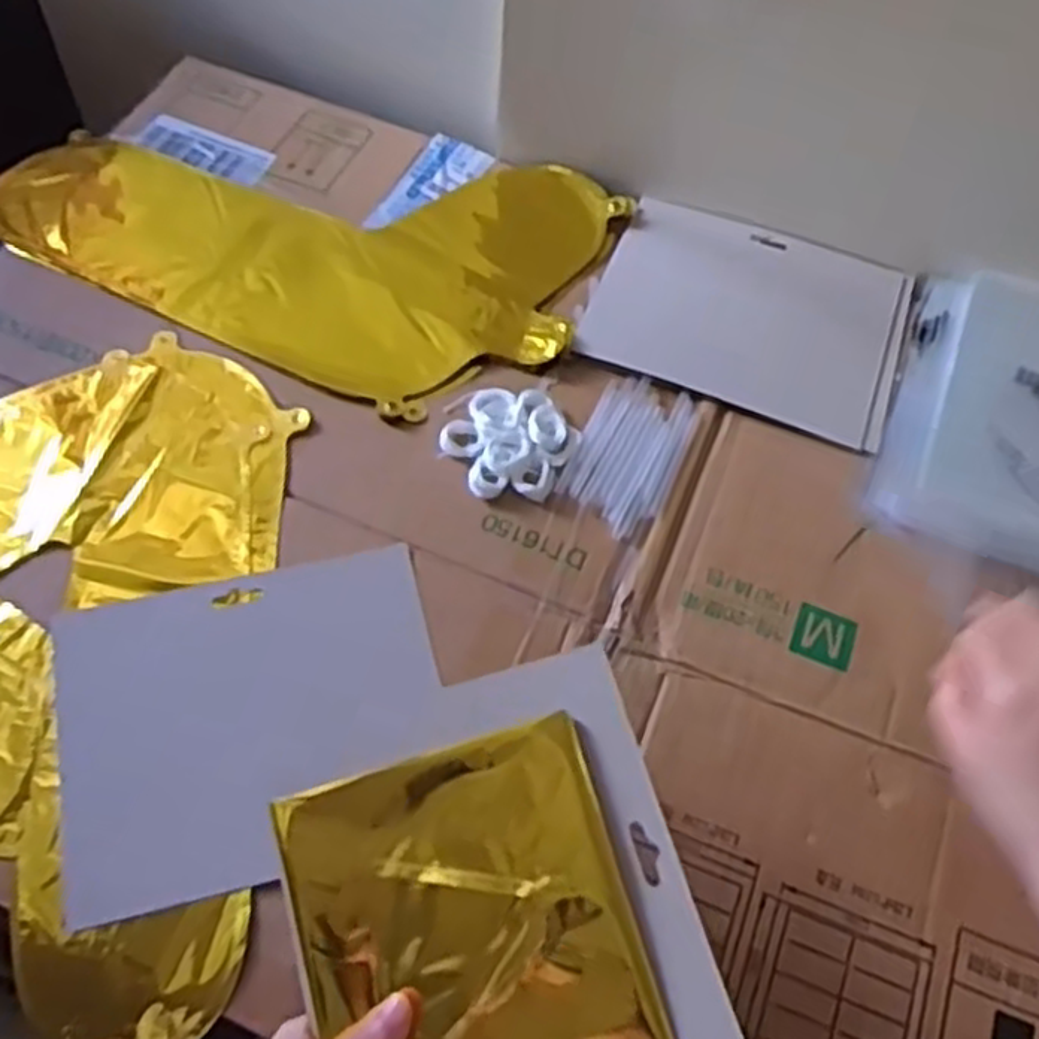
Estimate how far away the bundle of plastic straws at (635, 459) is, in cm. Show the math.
Endpoints: (686, 394), (615, 538)
True size ≈ 9.7 cm
Size in the image = √((686 - 615)² + (538 - 394)²) = 161 px
Focal length ≈ 1020 px
Depth = focal length · true size / size in the image = 1020 · 9.7 / 161 = 61.5 cm
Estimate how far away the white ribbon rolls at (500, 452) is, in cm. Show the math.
Endpoints: (438, 440), (580, 440)
True size ≈ 8.5 cm
Size in the image = 580 - 438 = 142 px
Depth = focal length · true size / size in the image = 1020 · 8.5 / 142 = 61.1 cm
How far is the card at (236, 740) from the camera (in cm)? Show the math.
Endpoints: (58, 769), (439, 688)
True size ≈ 20.3 cm
Size in the image = √((439 - 58)² + (769 - 688)²) = 390 px
Depth = focal length · true size / size in the image = 1020 · 20.3 / 390 = 53.1 cm
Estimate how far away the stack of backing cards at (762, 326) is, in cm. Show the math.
Endpoints: (605, 268), (897, 365)
True size ≈ 20.7 cm
Size in the image = √((897 - 605)² + (365 - 268)²) = 308 px
Depth = focal length · true size / size in the image = 1020 · 20.7 / 308 = 68.6 cm
